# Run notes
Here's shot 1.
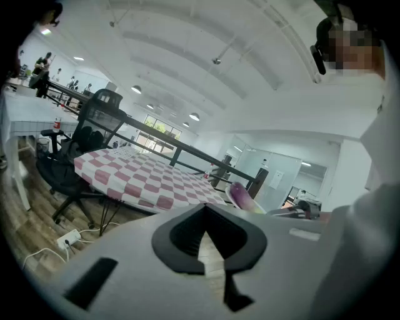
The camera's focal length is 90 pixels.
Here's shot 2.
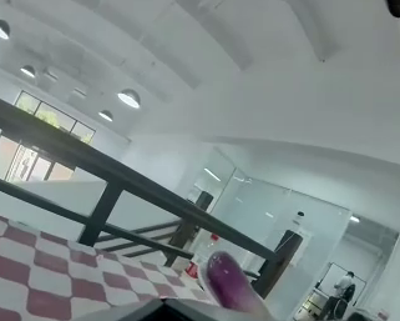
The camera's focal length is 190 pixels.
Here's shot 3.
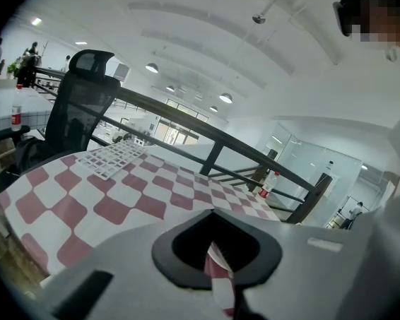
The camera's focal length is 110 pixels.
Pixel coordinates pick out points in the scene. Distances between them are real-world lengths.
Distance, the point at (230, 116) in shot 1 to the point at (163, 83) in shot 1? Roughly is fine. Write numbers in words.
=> three hundred sixty-nine centimetres
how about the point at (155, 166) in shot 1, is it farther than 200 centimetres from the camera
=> no
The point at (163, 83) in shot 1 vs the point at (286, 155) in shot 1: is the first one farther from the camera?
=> yes
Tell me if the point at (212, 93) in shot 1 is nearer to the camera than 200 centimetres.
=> no
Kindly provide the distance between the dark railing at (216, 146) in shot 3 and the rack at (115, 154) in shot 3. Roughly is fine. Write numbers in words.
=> sixty centimetres
